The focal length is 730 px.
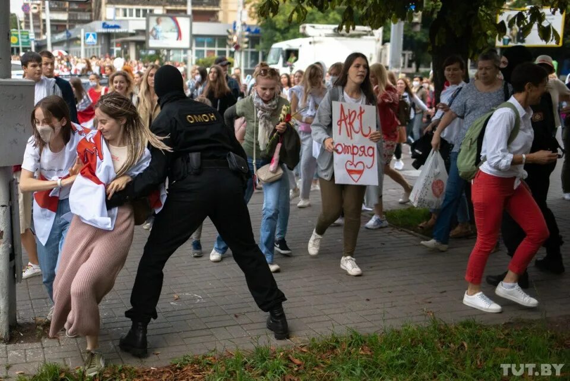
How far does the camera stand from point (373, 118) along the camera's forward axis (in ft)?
22.4

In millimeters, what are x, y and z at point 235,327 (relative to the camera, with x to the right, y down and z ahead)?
(-363, 1000, 5324)

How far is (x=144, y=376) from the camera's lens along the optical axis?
4441mm

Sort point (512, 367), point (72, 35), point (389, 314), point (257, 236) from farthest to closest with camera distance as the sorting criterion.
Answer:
point (72, 35)
point (257, 236)
point (389, 314)
point (512, 367)

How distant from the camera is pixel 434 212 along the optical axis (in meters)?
8.49

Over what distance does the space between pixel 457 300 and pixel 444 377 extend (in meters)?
1.66

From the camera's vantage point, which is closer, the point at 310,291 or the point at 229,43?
the point at 310,291

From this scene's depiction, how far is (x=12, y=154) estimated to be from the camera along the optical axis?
15.7 ft

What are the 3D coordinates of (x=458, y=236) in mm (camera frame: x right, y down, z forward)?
(1970, 527, 8273)

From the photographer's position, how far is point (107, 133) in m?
4.58

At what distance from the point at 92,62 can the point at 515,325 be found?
32.6 metres

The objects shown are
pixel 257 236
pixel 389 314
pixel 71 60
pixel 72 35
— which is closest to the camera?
pixel 389 314

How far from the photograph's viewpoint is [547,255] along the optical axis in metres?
6.84

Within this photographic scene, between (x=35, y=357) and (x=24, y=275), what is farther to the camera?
(x=24, y=275)

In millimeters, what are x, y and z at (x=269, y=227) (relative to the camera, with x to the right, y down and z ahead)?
(-146, 341, 6742)

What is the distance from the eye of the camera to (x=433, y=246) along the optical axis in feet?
25.1

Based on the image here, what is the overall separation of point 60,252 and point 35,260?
6.82 feet

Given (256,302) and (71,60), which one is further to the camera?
(71,60)

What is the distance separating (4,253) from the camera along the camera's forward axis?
4.89m

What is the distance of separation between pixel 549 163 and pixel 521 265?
982mm

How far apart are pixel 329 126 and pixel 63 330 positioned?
10.1 feet

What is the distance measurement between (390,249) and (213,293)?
2376mm

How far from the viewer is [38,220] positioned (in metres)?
5.03
